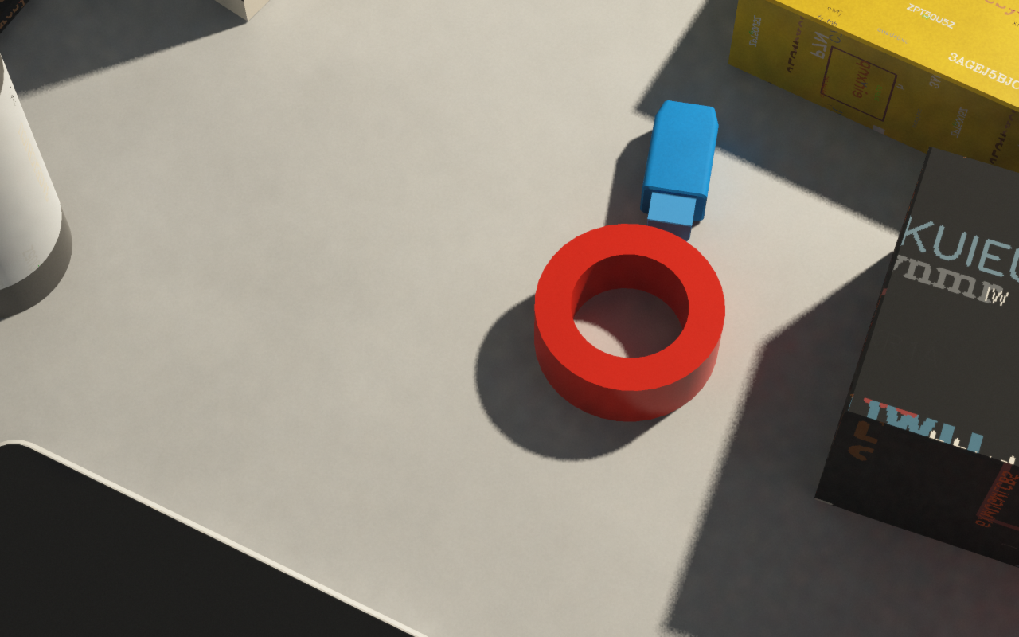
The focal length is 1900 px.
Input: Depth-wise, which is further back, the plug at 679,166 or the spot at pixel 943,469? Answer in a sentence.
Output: It would be the plug at 679,166.
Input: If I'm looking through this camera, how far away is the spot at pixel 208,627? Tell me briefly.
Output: Maybe 48.2 centimeters.
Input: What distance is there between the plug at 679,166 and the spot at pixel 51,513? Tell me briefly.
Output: About 19.7 centimeters.
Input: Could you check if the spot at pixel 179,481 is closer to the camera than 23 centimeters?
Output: No.
